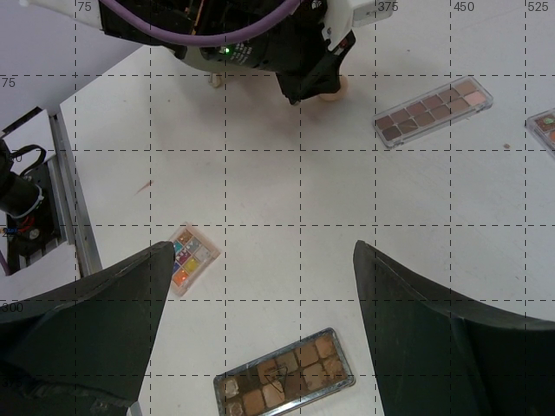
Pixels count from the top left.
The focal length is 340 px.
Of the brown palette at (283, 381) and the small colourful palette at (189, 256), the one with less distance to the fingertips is the brown palette.
